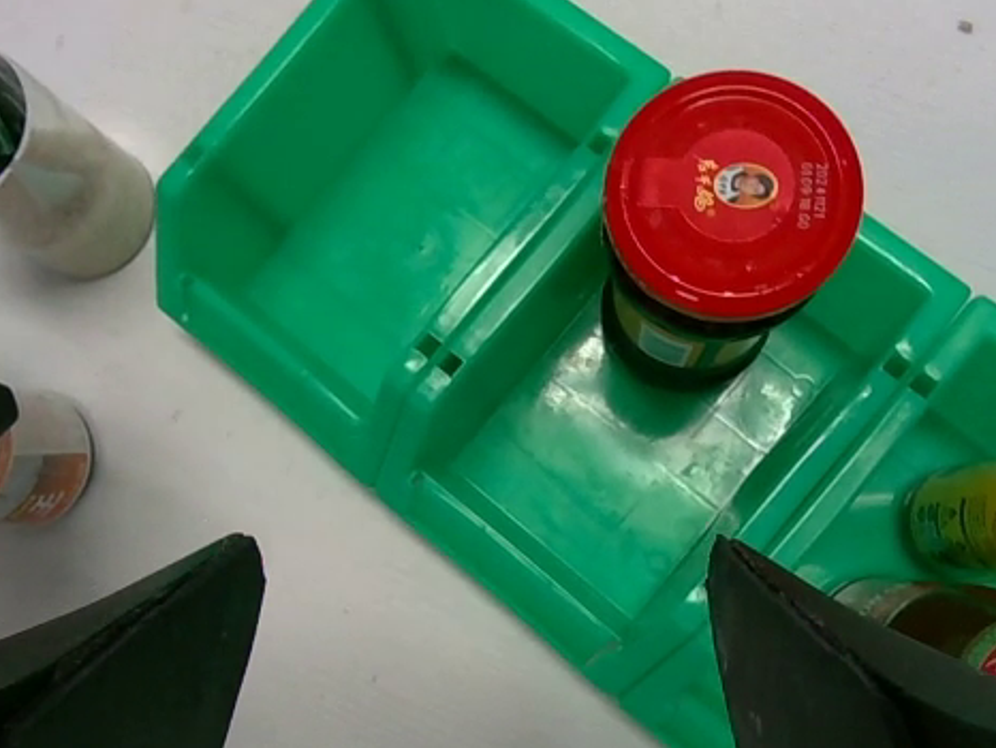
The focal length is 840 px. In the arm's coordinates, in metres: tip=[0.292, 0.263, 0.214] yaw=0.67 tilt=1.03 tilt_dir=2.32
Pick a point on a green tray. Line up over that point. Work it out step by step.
Green tray: at (402, 240)
Spot straight below the gripper: (554, 571)
Offset right in the image ≈ -0.068 m
Offset up in the image ≈ 0.142 m
Image right, in the arm's axes = (cos(yaw), sin(yaw)) = (cos(0.67), sin(0.67)) = (0.784, 0.621)
Image up, in the arm's axes = (-sin(yaw), cos(yaw)) = (-0.621, 0.784)
Move = offset right × image right + offset up × image up = -0.068 × (0.784, 0.621) + 0.142 × (-0.621, 0.784) = (-0.141, 0.069) m
New position = tip + move = (0.292, 0.263) + (-0.141, 0.069) = (0.151, 0.332) m
Length of the move = √((-0.141)² + 0.069²) = 0.157 m
Lined up already (within 0.02 m)? 0.157 ≥ 0.02, so no
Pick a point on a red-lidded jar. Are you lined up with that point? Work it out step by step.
Red-lidded jar: at (729, 195)
Spot straight below the gripper: (554, 571)
Offset right in the image ≈ 0.053 m
Offset up in the image ≈ 0.094 m
Image right, in the arm's axes = (cos(yaw), sin(yaw)) = (cos(0.67), sin(0.67)) = (0.784, 0.621)
Image up, in the arm's axes = (-sin(yaw), cos(yaw)) = (-0.621, 0.784)
Move = offset right × image right + offset up × image up = 0.053 × (0.784, 0.621) + 0.094 × (-0.621, 0.784) = (-0.017, 0.107) m
New position = tip + move = (0.292, 0.263) + (-0.017, 0.107) = (0.275, 0.370) m
Length of the move = √((-0.017)² + 0.107²) = 0.108 m
Lined up (within 0.02 m)? 0.108 ≥ 0.02, so no
